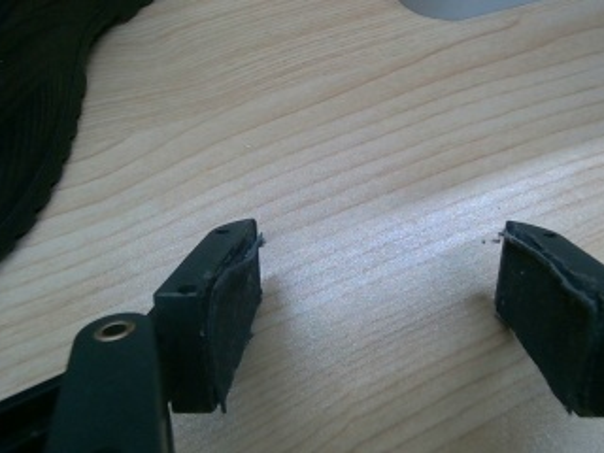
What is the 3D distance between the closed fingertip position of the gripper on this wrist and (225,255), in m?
0.043

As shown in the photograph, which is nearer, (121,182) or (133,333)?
(133,333)

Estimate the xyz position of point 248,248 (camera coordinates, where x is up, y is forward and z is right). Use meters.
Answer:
(-0.006, 0.106, -0.013)

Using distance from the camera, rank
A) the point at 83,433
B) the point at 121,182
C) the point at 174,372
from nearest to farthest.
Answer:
the point at 83,433 < the point at 174,372 < the point at 121,182

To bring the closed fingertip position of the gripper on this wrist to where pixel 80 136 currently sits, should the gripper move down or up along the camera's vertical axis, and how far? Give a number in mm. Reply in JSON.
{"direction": "up", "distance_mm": 48}

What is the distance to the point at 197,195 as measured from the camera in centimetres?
17.6

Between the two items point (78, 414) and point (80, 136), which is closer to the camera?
point (78, 414)

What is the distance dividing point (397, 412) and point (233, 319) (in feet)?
0.250

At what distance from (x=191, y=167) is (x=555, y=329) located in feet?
0.497

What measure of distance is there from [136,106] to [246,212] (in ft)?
0.270

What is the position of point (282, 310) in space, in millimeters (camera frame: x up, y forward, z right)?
(-31, 151, -7)

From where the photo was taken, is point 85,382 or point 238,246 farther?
point 238,246

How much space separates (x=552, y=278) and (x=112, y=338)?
85 millimetres

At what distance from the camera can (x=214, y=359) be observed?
0.078 meters

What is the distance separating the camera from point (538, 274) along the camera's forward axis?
8.8 cm

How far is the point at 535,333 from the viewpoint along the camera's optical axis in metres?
0.089

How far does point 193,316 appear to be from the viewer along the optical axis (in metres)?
0.074

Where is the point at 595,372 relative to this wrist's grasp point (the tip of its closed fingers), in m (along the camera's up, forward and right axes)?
(-0.020, -0.041, 0.034)

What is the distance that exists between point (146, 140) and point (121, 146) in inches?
0.42

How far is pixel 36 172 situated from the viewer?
173 millimetres

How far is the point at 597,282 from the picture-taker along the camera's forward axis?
7.3 cm

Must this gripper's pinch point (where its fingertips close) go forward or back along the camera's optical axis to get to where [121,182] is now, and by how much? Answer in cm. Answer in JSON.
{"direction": "forward", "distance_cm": 6.9}

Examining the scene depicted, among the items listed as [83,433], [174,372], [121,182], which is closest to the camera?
[83,433]

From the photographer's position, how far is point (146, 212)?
17.3 cm

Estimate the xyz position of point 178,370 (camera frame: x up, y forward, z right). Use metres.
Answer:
(-0.027, 0.077, -0.022)

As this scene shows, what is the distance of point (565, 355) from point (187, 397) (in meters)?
0.075

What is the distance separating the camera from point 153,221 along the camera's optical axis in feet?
0.559
